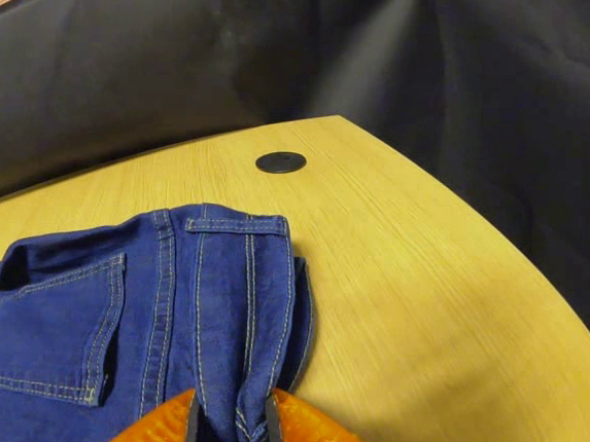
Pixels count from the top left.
The estimated depth of pixel (477, 416) from the camera is 0.125 m.
The estimated depth of pixel (67, 410) from the camera is 0.110 m.
The estimated depth of pixel (53, 218) from the camera is 0.298 m.
The estimated depth of pixel (256, 72) from the camera is 0.409 m.
The estimated depth of pixel (379, 390) from the camera is 0.146 m.
The estimated depth of pixel (331, 440) from the camera is 0.085 m.
The scene depth at pixel (339, 308) is 0.194 m.
The direct distance between pixel (379, 390) and pixel (477, 416) works out to 0.062 m.
